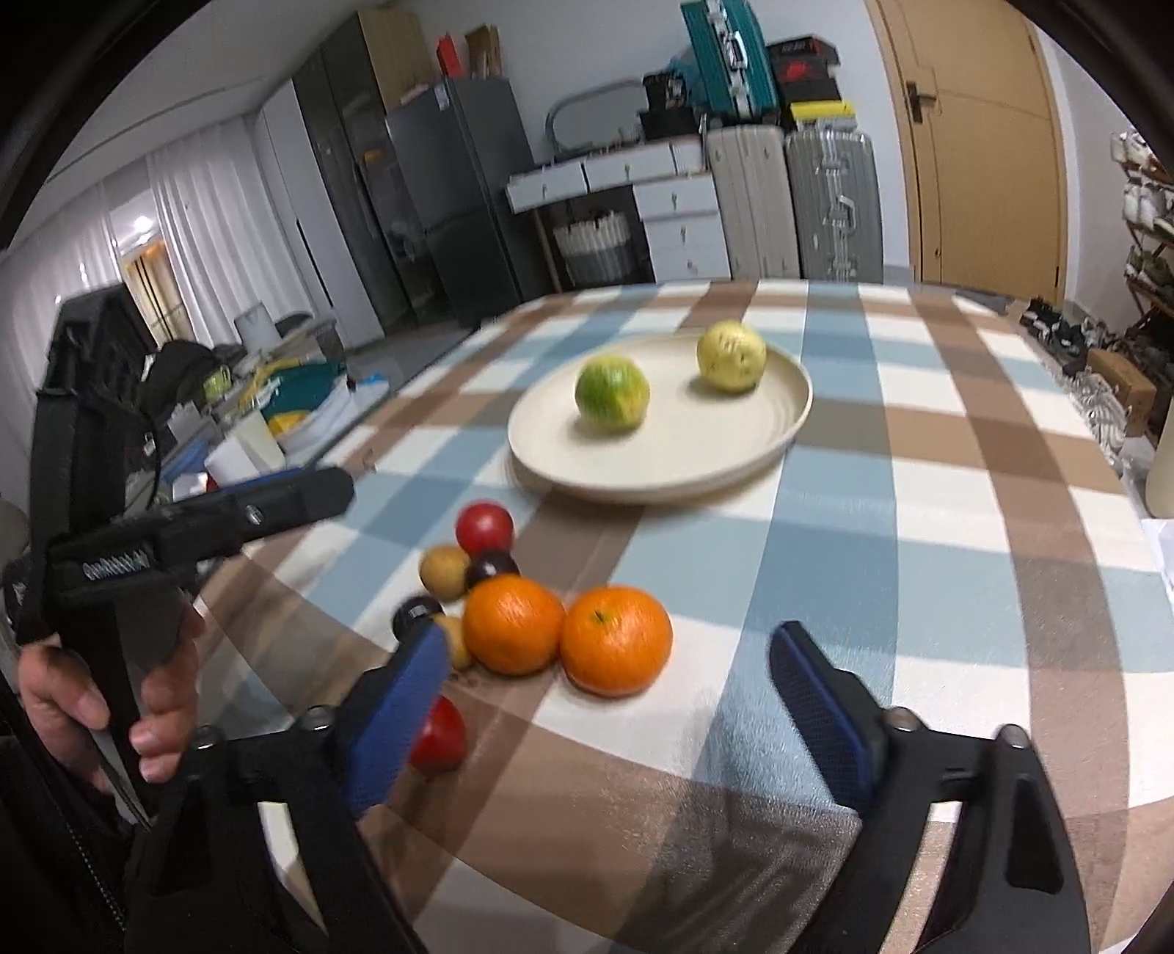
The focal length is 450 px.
A laser rangefinder at the camera fires one pulse that strikes both the green fruit at (613, 389) and the orange at (617, 634). Does the reflection off the green fruit at (613, 389) come back earlier? No.
Viewing this photo on a small screen that starts at the top and scrolls down, which of the green fruit at (613, 389) or the orange at (617, 634) comes into view last? The orange.
Scrolling through this picture from its upper end, which of the green fruit at (613, 389) or the orange at (617, 634) do you come across first? The green fruit.
